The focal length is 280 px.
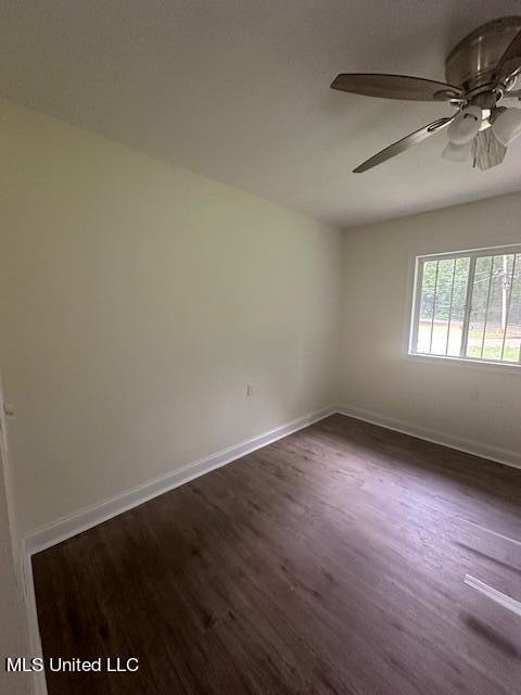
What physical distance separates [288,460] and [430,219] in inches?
111

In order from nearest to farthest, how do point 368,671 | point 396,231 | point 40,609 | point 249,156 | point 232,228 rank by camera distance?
point 368,671, point 40,609, point 249,156, point 232,228, point 396,231

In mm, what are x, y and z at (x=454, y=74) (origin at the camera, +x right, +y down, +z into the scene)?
(782, -1102, 1136)

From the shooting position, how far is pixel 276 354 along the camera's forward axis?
2947 mm

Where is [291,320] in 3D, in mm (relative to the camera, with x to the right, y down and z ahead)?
(336, -289, 3059)

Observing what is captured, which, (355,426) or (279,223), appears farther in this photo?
(355,426)

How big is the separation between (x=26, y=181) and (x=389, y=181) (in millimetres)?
2388

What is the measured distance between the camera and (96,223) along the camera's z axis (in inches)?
66.1

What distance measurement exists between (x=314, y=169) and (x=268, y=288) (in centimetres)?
105

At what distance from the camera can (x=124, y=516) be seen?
1.91m

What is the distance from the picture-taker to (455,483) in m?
2.29

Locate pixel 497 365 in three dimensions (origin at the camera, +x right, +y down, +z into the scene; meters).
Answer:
(2.23, 0.17, 2.65)

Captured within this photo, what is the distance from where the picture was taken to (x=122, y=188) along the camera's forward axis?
1761mm

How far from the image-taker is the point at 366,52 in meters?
1.12

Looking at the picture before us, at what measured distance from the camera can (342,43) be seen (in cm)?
108

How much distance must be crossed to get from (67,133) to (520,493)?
387 cm

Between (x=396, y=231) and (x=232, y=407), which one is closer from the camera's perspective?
(x=232, y=407)

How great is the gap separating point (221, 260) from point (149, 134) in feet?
3.02

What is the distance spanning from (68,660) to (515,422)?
347 centimetres

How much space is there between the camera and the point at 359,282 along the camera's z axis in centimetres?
352

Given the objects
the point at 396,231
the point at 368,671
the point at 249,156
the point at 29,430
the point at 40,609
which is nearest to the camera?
the point at 368,671

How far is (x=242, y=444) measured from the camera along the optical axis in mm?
2684

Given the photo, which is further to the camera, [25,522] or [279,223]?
[279,223]
